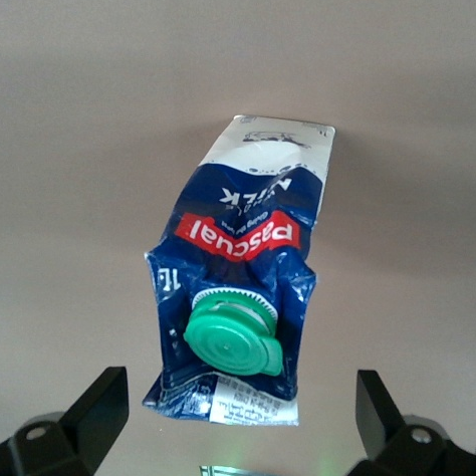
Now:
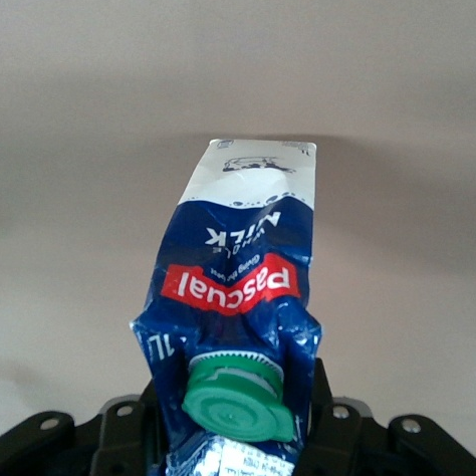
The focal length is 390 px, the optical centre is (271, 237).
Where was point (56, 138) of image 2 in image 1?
[7, 143]
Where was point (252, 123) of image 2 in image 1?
hidden
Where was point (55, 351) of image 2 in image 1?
[8, 374]
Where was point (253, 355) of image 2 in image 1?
moved
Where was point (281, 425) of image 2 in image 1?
moved
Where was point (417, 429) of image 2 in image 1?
on the gripper
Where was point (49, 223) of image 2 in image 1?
[0, 237]
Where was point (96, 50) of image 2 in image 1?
[54, 46]
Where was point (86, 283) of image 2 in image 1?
[44, 302]
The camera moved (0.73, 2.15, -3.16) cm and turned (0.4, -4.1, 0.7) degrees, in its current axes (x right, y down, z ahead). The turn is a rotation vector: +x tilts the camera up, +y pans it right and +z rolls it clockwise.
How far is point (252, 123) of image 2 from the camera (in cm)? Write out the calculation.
In image 1: hidden, so can't triangulate
Depth ≈ 32.7 cm
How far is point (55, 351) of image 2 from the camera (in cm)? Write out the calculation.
In image 1: (8, 374)
Lens distortion: small
With the camera's turn undone = (8, 374) rotated by (-0.4, 4.1, -0.7) degrees = (48, 374)
Parallax in y = 374 − 351 = 23 px
Pixels from centre = 374 − 237 = 137 px
Depth = (focal length × move down − pixels from centre × move ahead) ÷ parallax = (390 × 2.15 − 137 × (-3.16)) ÷ 23 = (838.5 − (-432.92)) ÷ 23 = 1271.42 ÷ 23 = 55.3 cm
